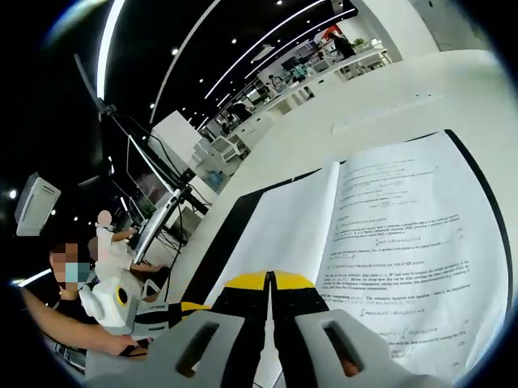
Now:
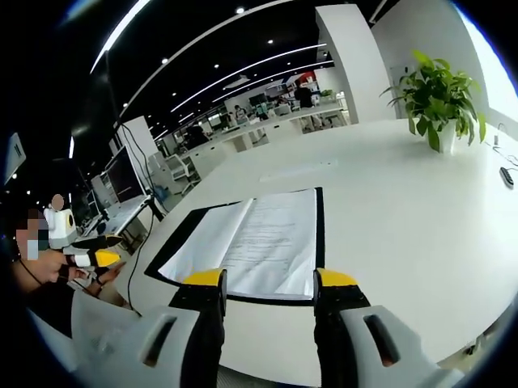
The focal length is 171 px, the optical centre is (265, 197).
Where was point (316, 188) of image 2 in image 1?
[446, 131]
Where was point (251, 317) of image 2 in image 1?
out of view
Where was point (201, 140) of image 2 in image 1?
[244, 116]
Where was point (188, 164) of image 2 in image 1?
[236, 142]
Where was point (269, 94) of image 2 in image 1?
[300, 56]
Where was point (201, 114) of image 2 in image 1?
[237, 93]
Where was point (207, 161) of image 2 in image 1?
[256, 133]
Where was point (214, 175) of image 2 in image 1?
[263, 144]
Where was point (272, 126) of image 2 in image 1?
[316, 82]
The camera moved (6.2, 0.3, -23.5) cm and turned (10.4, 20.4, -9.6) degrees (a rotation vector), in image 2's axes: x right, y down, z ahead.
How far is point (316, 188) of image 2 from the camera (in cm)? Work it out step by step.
In image 1: (446, 131)
Lens distortion: too large to triangulate
Depth ≈ 45.2 cm
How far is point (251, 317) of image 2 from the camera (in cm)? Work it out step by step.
In image 1: out of view, so can't triangulate
Depth ≈ 21.2 cm
